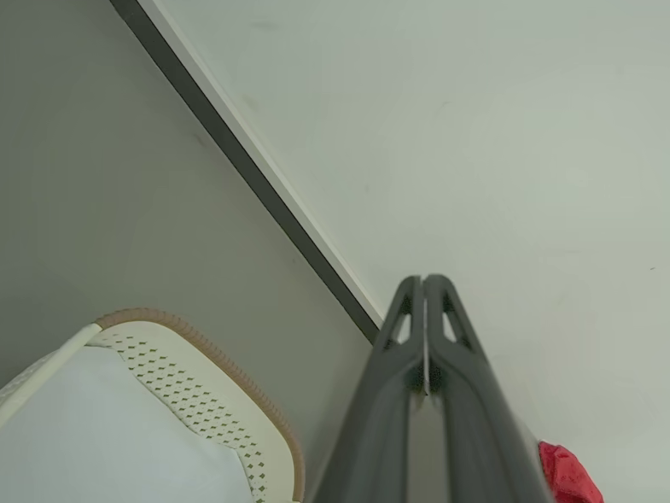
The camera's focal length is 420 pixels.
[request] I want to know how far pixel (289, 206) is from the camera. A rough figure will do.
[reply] 78 cm
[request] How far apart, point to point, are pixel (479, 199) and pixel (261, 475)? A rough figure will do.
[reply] 51 cm
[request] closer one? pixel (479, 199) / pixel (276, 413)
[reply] pixel (276, 413)
